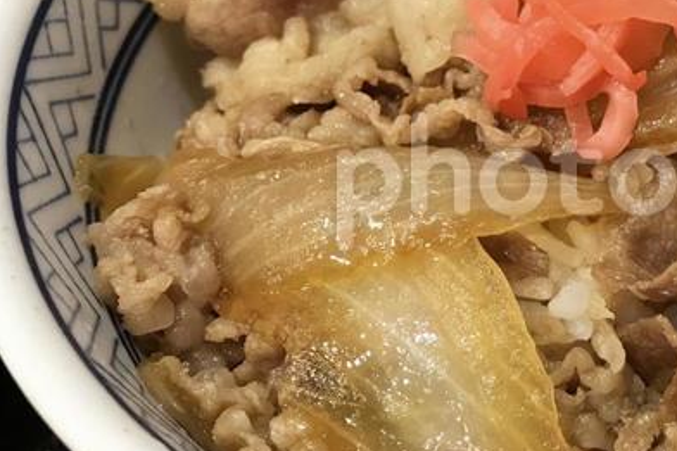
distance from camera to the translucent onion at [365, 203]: 22 cm.
